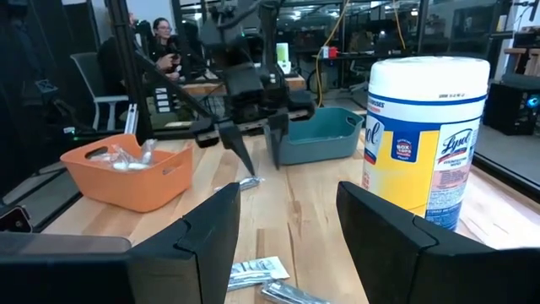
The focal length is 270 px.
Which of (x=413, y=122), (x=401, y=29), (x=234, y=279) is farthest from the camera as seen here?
(x=401, y=29)

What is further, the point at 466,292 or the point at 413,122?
the point at 413,122

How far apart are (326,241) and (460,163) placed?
0.581ft

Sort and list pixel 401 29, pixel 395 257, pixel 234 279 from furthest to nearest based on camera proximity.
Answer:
pixel 401 29 > pixel 234 279 > pixel 395 257

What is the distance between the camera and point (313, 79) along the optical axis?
3607 millimetres

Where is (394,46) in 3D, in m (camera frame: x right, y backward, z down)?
(1.589, -3.467, -1.361)

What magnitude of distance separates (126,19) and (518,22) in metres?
3.477

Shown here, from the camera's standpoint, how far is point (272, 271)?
0.991 ft

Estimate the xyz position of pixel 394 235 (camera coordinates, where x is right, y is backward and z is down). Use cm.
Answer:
(3.1, -6.8, 2.0)

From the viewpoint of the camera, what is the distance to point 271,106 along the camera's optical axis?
16.02 inches

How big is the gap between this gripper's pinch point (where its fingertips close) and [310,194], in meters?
0.354

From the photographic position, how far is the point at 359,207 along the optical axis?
8.6 cm

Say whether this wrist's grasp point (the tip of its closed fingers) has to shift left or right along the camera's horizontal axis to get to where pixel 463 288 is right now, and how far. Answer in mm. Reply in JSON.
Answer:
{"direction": "right", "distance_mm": 24}

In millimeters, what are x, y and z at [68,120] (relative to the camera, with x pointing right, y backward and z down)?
(-579, -782, -94)

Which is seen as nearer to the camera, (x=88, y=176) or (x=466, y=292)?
(x=466, y=292)

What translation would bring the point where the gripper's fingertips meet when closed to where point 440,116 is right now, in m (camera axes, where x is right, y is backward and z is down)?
(0.132, -0.118, -0.049)

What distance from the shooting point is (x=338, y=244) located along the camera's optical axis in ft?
1.124

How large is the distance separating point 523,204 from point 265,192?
38.1 cm

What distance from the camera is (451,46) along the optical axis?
126.00 inches

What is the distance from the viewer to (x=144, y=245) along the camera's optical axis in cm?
6.0

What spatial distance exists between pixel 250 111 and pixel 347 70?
3420mm

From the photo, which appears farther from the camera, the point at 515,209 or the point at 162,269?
the point at 515,209

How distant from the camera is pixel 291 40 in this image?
140.70 inches

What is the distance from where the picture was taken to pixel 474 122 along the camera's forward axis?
9.00 inches

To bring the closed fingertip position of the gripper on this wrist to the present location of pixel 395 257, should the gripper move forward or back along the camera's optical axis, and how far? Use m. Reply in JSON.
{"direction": "back", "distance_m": 0.041}

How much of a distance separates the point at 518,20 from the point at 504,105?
2.837 feet

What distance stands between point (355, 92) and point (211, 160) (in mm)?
3327
